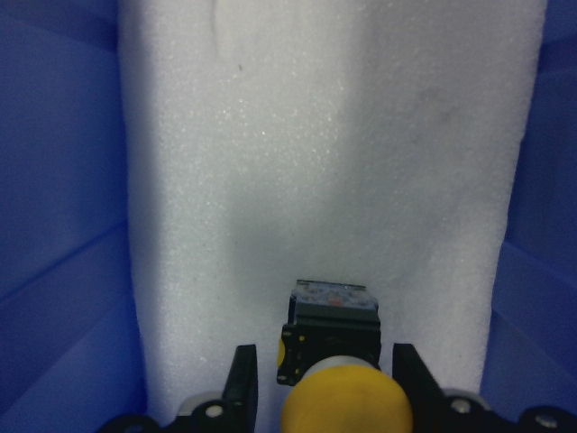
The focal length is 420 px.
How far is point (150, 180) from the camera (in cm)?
17.9
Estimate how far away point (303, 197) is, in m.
0.180
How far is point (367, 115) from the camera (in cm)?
17.3
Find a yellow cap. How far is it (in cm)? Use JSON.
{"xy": [347, 401], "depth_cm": 11.9}
